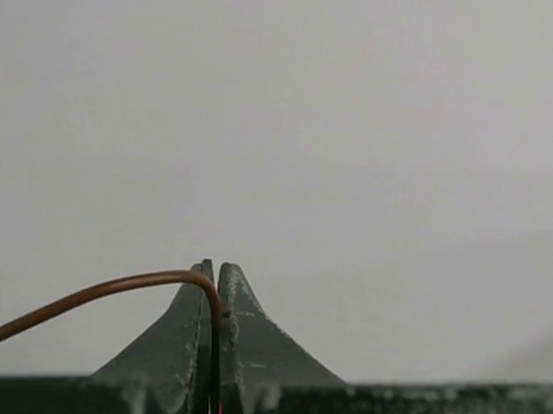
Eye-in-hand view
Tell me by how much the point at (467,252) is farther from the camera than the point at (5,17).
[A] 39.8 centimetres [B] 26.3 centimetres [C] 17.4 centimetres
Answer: [C] 17.4 centimetres
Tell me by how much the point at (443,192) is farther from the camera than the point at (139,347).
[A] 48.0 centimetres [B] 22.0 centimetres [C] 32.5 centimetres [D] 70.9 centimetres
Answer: [A] 48.0 centimetres
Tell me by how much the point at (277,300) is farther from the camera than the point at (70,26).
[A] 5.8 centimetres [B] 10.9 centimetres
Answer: [B] 10.9 centimetres
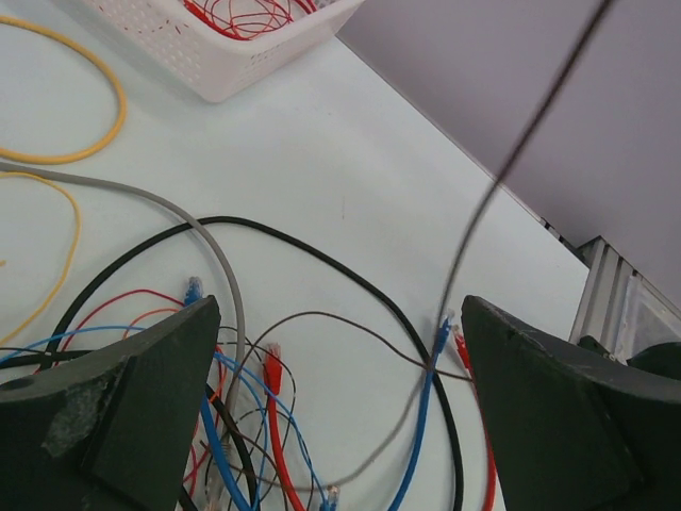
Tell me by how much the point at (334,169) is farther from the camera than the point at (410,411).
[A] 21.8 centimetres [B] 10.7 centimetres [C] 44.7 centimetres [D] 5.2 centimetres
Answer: [B] 10.7 centimetres
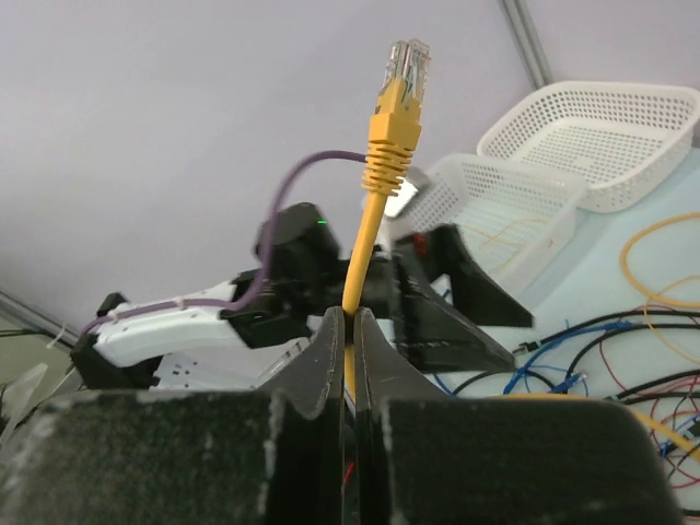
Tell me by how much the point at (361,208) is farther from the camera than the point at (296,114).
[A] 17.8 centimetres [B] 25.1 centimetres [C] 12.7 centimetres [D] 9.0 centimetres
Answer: [C] 12.7 centimetres
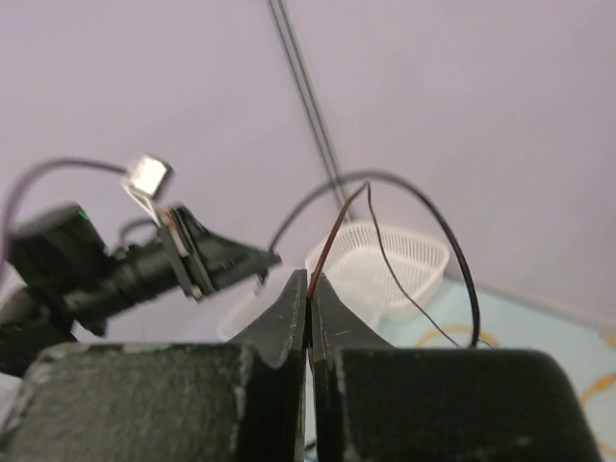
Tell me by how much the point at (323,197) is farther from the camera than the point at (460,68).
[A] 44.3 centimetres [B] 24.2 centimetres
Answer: [A] 44.3 centimetres
